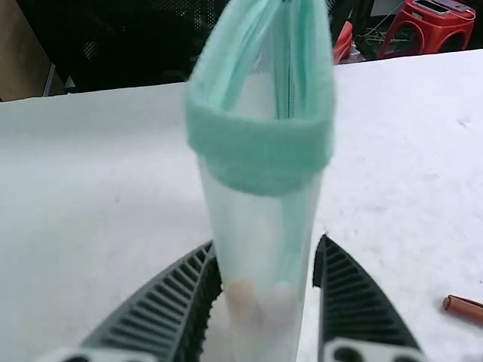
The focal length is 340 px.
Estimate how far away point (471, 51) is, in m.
0.577
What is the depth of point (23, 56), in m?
1.353
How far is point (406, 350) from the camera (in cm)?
7.6
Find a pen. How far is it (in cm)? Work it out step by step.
Location: (462, 306)
Edge pixels: (461, 317), (467, 298)
Apparent size = sqrt((467 - 461)^2 + (317 - 298)^2) = 20 px
True size ≈ 1.5 cm
Distance from the camera = focal length * true size / apparent size = 340 * 1.5 / 20 = 25.5 cm
